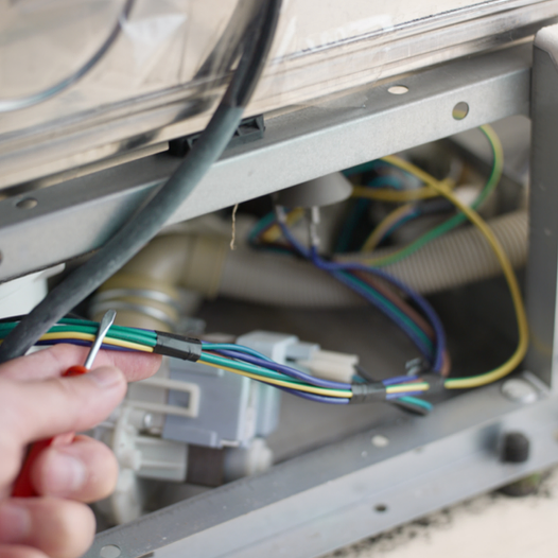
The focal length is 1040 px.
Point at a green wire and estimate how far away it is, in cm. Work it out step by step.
Location: (457, 218)
Opposite edges: (383, 265), (503, 151)
Size in the image = sqrt((503 - 383)**2 + (265 - 151)**2) = 166 px
Physical size ~ 10.0 cm
Depth = focal length * physical size / size in the image = 1040 * 10.0 / 166 = 62.7 cm
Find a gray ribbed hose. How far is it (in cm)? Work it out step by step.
Location: (412, 271)
Opposite edges: (219, 290), (526, 247)
Size in the image = sqrt((526 - 219)**2 + (290 - 247)**2) = 310 px
Physical size ~ 18.4 cm
Depth = focal length * physical size / size in the image = 1040 * 18.4 / 310 = 61.7 cm
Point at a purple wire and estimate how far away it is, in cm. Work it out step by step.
Location: (385, 277)
Opposite edges: (277, 222), (445, 336)
Size in the image = sqrt((445 - 277)**2 + (336 - 222)**2) = 203 px
Physical size ~ 11.3 cm
Depth = focal length * physical size / size in the image = 1040 * 11.3 / 203 = 57.9 cm
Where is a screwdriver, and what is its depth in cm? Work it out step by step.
Location: (42, 445)
Opposite edges: (15, 495), (112, 311)
Size in the image = sqrt((112 - 15)**2 + (495 - 311)**2) = 208 px
Physical size ~ 8.2 cm
Depth = focal length * physical size / size in the image = 1040 * 8.2 / 208 = 41.0 cm
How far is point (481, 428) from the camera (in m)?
0.538
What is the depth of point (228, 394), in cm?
50.8
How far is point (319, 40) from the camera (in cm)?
44.0
